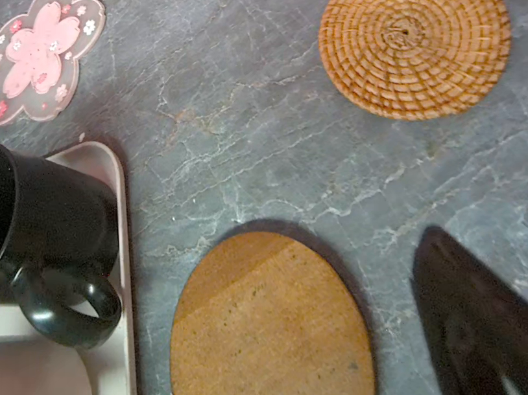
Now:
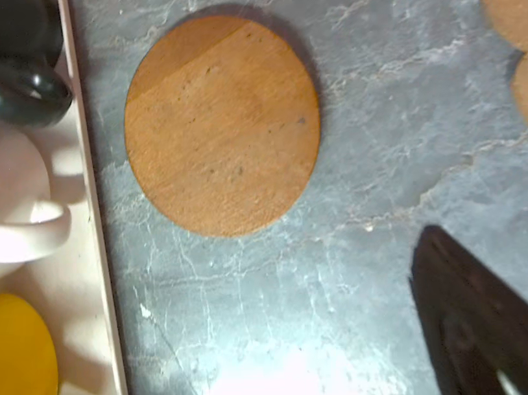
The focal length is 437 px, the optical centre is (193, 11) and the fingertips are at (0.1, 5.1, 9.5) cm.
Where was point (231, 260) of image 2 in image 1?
out of view
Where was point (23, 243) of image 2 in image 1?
out of view
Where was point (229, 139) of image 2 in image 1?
[276, 381]
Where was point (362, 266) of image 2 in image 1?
out of view
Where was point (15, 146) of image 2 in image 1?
[64, 362]
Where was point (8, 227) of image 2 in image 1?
out of view
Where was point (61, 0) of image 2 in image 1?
[120, 204]
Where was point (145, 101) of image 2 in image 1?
[192, 324]
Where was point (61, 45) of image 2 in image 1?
[116, 252]
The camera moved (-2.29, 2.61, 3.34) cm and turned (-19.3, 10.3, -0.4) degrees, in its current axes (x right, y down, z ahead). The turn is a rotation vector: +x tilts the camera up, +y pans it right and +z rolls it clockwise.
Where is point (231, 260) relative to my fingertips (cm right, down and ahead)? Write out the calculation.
Match in image 1: out of view, so can't triangulate
Depth ≈ 23.2 cm
Right of the camera ≈ 2.0 cm
Down from the camera ≈ 12.4 cm
Offset = (right, down, depth) - fingertips = (2.0, 12.4, 23.2) - (0.1, 5.1, 9.5) = (1.9, 7.3, 13.7) cm
Is that point where the fingertips would close? no
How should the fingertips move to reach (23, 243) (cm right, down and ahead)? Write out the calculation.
Match in image 1: out of view, so can't triangulate
Depth ≈ 19.7 cm
Right of the camera ≈ -7.7 cm
Down from the camera ≈ 9.8 cm
Offset = (right, down, depth) - fingertips = (-7.7, 9.8, 19.7) - (0.1, 5.1, 9.5) = (-7.8, 4.7, 10.2) cm
Is that point where the fingertips would close? no
